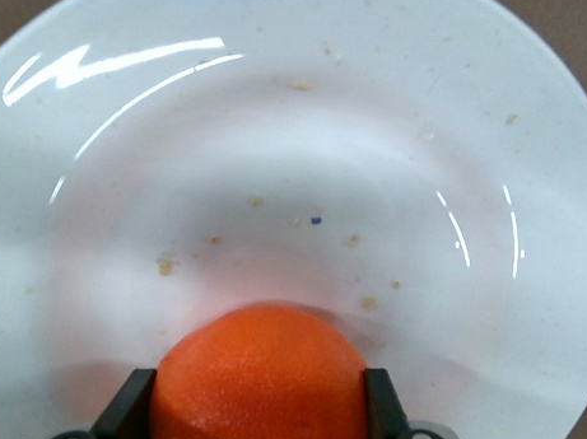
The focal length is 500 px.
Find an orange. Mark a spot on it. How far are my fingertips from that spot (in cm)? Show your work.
Where the fingertips would meet: at (259, 390), depth ≈ 16.4 cm
Orange: at (259, 421), depth ≈ 12.9 cm
Ahead = object depth − fingertip depth = 12.9 − 16.4 = -3.5 cm
Right of the fingertips ≈ 0.2 cm
Down from the fingertips ≈ -0.5 cm
Straight-line distance = √(ahead² + right² + down²) = √((-3.5)² + 0.2² + (-0.5)²) = 3.5 cm
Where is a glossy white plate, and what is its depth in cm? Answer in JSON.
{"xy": [310, 122], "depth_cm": 15.5}
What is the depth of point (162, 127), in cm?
14.7
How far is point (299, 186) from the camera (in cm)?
16.5
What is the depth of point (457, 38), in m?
0.13
